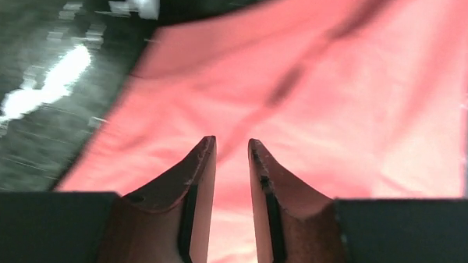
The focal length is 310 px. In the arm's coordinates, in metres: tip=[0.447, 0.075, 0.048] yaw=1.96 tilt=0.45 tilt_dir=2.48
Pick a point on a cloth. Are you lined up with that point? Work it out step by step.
Cloth: at (336, 72)
Where the gripper would land: (209, 106)
Offset right in the image ≈ 0.084 m
Offset up in the image ≈ 0.007 m
Image right, in the arm's axes = (cos(yaw), sin(yaw)) = (cos(1.96), sin(1.96)) = (-0.379, 0.925)
Image up, in the arm's axes = (-sin(yaw), cos(yaw)) = (-0.925, -0.379)
Move = offset right × image right + offset up × image up = 0.084 × (-0.379, 0.925) + 0.007 × (-0.925, -0.379) = (-0.038, 0.075) m
New position = tip + move = (0.447, 0.075) + (-0.038, 0.075) = (0.409, 0.150) m
Distance to move = √((-0.038)² + 0.075²) = 0.084 m
Lined up (within 0.02 m)? 0.084 ≥ 0.02, so no
